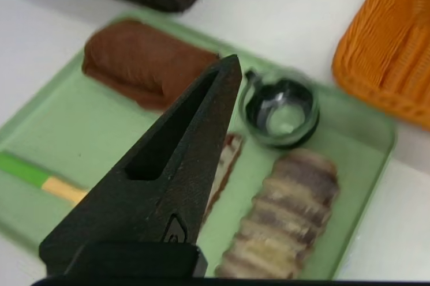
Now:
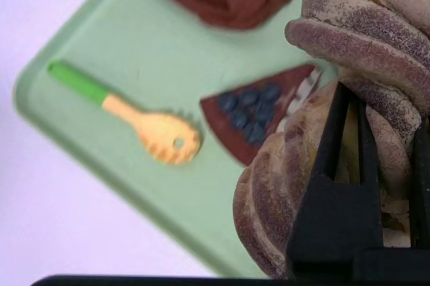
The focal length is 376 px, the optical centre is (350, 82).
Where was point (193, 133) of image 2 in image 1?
hidden
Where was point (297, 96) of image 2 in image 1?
[219, 160]
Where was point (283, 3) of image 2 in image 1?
hidden
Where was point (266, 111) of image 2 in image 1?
hidden
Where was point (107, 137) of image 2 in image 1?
[45, 217]
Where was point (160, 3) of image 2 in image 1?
[103, 94]
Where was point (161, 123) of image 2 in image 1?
hidden
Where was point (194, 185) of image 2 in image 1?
hidden
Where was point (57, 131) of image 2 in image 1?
out of view
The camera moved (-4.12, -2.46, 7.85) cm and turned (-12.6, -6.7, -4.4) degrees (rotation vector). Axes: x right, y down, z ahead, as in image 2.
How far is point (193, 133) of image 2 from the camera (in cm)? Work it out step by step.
In image 1: hidden, so can't triangulate
Estimated depth ~ 30.8 cm
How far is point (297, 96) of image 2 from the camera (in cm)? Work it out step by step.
In image 1: (219, 160)
Lens distortion: small
Without the rotation = (219, 160) rotated by (12.6, 6.7, 4.4) degrees = (266, 67)
Disparity in x = 266 - 297 = -31 px
Pixels from centre = 266 - 350 = -84 px
Depth = (focal length * move right - pixels from centre * move ahead) / disparity = (376 * (-4.12) - (-84) * 7.85) / (-31) = (-1549.12 - (-659.4)) / (-31) = -889.72 / (-31) = 28.7 cm
